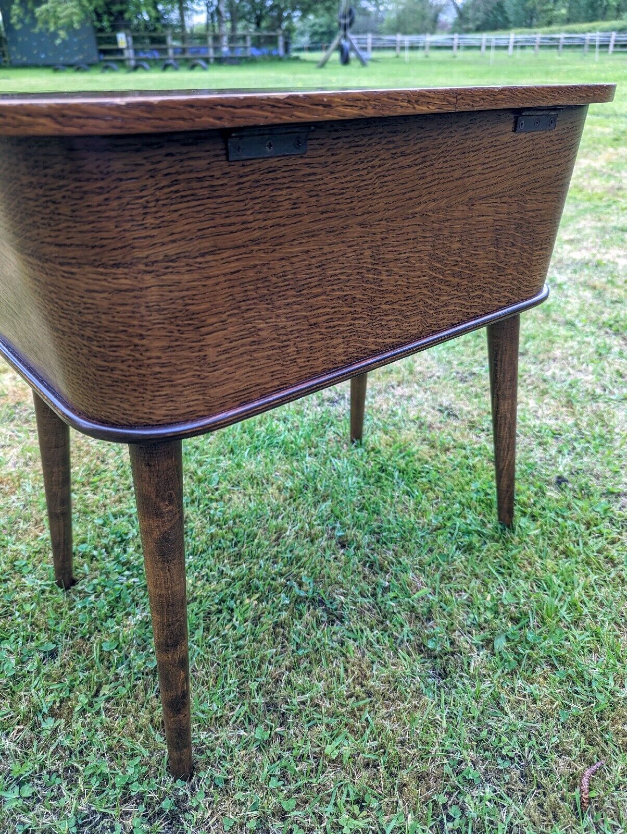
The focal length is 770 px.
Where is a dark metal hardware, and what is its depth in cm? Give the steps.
Position in the image: (266, 144)
Edge pixels: (227, 148), (306, 140)
Span in the image = sqrt((306 - 227)^2 + (148 - 140)^2) = 79 px
Physical span: about 4.9 cm
Distance from the camera = focal length * physical span / span in the image = 770 * 4.9 / 79 = 47.8 cm
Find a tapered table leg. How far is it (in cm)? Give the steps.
Position in the image: (166, 586)
Edge pixels: (153, 443), (181, 778)
Span in the image = sqrt((181 - 153)^2 + (778 - 443)^2) = 336 px
Physical span: about 25.3 cm
Distance from the camera = focal length * physical span / span in the image = 770 * 25.3 / 336 = 58.0 cm
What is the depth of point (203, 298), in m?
0.490
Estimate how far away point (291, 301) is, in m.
0.539
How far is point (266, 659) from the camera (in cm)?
81.2
